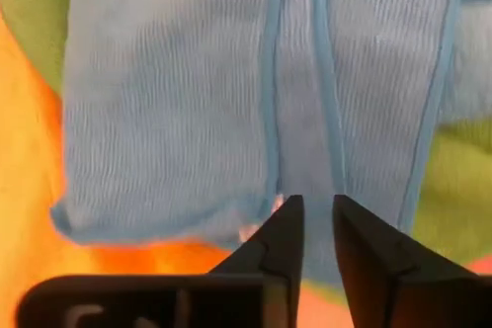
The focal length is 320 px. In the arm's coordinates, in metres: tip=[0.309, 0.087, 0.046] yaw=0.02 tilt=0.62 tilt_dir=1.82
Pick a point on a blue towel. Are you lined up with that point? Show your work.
Blue towel: pixel (309, 170)
Spot straight below the gripper: (323, 208)
Gap right in the picture ≈ -0.005 m
Gap up in the picture ≈ 0.014 m
Picture right, in the arm's axes = (cos(yaw), sin(yaw)) = (cos(0.02), sin(0.02)) = (1.000, 0.020)
Picture up, in the arm's axes = (-sin(yaw), cos(yaw)) = (-0.020, 1.000)
Move = gap right × picture right + gap up × picture up = -0.005 × (1.000, 0.020) + 0.014 × (-0.020, 1.000) = (-0.005, 0.014) m
Target = tip + move = (0.309, 0.087) + (-0.005, 0.014) = (0.304, 0.101) m
Length of the move = √((-0.005)² + 0.014²) = 0.015 m
Lined up (within 0.02 m)? 0.015 < 0.02, so yes
